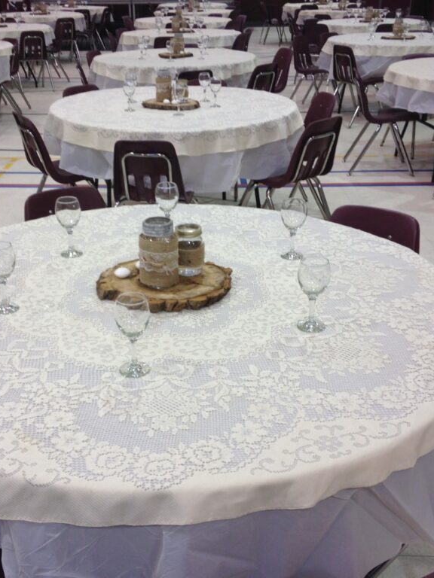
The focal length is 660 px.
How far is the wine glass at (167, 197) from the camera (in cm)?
243.0
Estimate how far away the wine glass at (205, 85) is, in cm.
468.8
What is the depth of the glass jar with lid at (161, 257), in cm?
191.5
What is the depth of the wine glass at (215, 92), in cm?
470.3
